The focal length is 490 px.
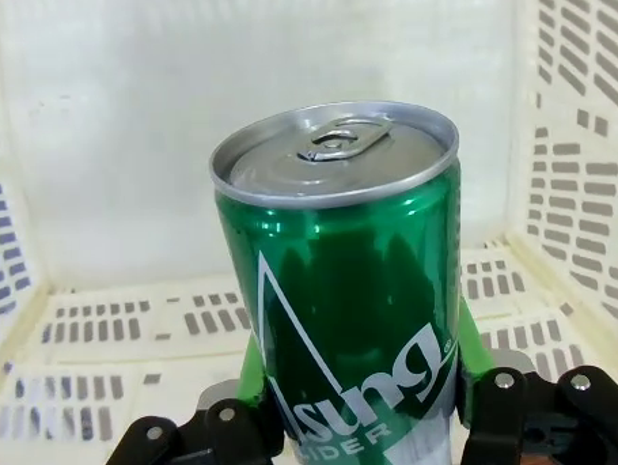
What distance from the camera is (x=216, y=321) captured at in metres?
0.310

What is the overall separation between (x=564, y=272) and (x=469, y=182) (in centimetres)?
9.6

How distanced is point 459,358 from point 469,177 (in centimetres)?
24.8

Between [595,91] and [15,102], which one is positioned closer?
[595,91]

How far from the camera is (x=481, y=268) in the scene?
33.3cm

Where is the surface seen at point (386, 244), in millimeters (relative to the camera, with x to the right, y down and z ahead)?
(14, 2, 88)

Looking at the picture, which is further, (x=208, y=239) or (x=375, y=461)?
(x=208, y=239)

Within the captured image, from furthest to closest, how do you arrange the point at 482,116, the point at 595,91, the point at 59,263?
the point at 59,263
the point at 482,116
the point at 595,91

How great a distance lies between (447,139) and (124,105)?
0.862ft

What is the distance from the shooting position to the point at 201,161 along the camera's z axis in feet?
1.060

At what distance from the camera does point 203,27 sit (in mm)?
286

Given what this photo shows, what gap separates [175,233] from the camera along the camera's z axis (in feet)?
1.127

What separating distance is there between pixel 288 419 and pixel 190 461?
26mm

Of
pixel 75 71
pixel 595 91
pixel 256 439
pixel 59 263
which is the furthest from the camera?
pixel 59 263

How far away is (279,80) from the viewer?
0.998 feet

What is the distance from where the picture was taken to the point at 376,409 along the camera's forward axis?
0.103 meters

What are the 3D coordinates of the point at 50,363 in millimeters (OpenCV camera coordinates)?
(-164, 84, 277)

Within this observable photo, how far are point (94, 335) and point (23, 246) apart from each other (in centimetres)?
9.1

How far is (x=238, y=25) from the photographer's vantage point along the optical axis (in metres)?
0.287

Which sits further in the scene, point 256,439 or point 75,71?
point 75,71

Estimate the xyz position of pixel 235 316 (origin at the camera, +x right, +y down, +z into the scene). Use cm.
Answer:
(-4.8, 5.4, 31.4)

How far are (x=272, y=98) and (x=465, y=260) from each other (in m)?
0.177

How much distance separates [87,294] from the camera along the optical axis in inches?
13.84
